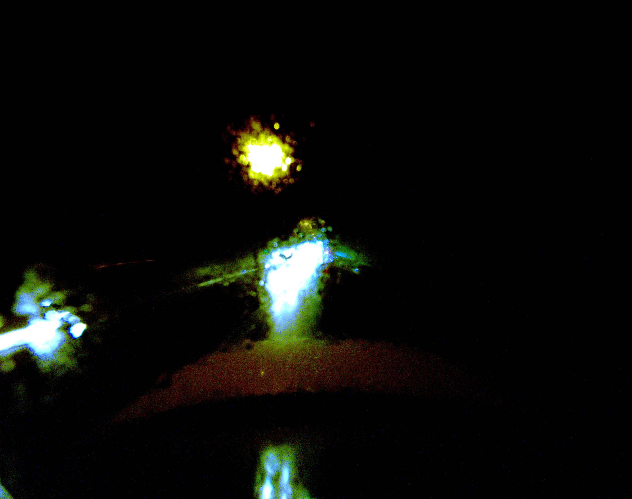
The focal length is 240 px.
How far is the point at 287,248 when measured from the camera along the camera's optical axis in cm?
2171

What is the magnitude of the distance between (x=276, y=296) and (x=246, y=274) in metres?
8.48

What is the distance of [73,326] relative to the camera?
260cm

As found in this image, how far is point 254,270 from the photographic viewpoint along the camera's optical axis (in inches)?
690

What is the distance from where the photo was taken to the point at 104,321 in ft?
9.20

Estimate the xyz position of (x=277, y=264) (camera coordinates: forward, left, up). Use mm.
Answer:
(21378, 3883, -1509)

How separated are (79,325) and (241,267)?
1671 cm

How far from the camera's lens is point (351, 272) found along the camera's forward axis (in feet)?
52.2

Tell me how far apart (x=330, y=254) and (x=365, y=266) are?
21.6 meters

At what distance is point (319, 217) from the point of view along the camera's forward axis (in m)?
27.5

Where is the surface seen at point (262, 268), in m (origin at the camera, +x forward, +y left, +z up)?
(19.90, 4.91, -1.69)

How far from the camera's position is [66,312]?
2606 millimetres

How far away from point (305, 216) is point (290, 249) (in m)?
4.71

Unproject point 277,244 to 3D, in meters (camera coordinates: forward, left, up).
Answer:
(21.56, 3.92, 0.29)

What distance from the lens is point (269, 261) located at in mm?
21321

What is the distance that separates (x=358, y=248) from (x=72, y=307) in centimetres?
2292

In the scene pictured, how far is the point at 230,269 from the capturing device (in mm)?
16829
